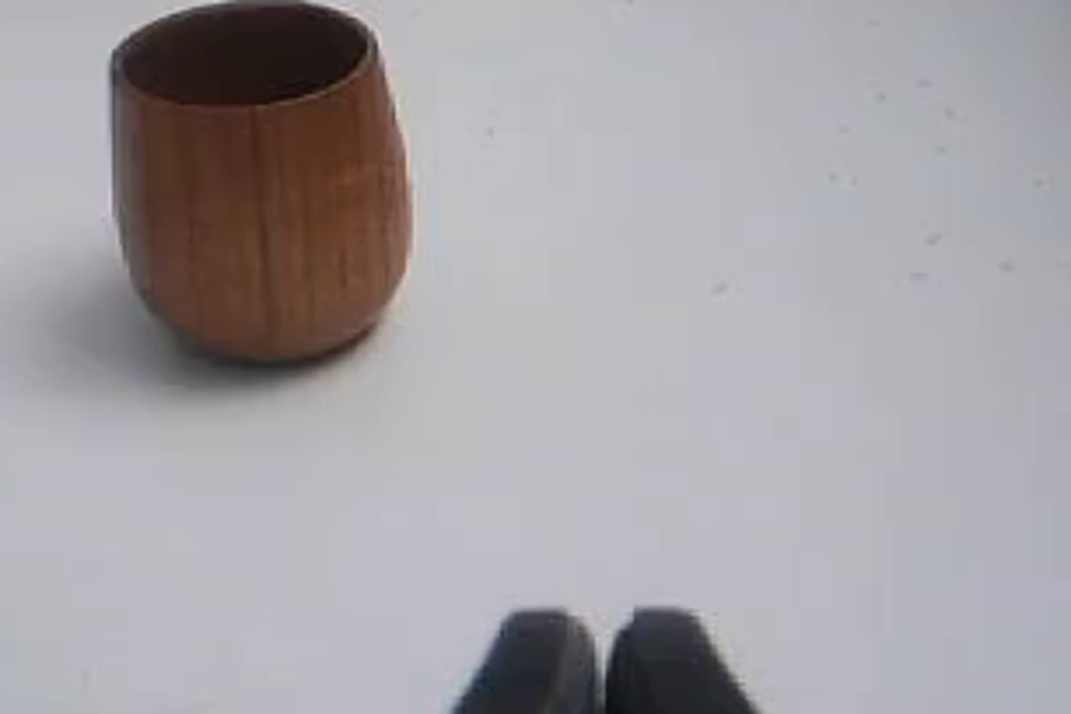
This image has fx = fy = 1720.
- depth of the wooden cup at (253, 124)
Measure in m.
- about 0.407 metres
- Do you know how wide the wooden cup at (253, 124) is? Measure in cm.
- about 7.3 centimetres
